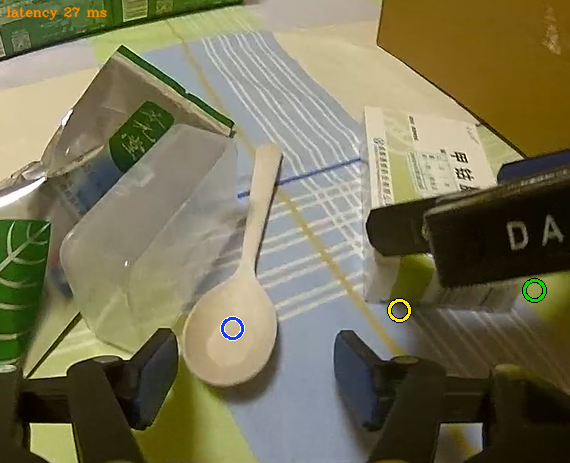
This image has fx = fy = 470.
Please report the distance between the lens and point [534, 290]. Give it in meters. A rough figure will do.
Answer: about 0.21 m
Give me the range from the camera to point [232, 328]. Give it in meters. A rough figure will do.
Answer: about 0.18 m
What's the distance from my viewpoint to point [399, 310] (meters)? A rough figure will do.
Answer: about 0.20 m
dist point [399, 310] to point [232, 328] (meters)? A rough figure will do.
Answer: about 0.07 m
